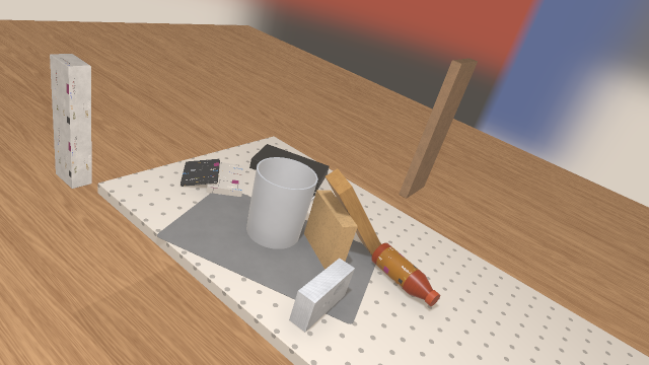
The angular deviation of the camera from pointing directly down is 62 degrees.
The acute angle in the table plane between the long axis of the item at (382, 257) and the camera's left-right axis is 50 degrees.
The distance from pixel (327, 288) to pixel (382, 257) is 21 centimetres.
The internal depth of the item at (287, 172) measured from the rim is 15 centimetres.
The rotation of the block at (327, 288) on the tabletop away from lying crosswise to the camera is 55 degrees.
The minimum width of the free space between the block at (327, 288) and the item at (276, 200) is 12 centimetres.
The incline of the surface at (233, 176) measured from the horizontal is 0 degrees.
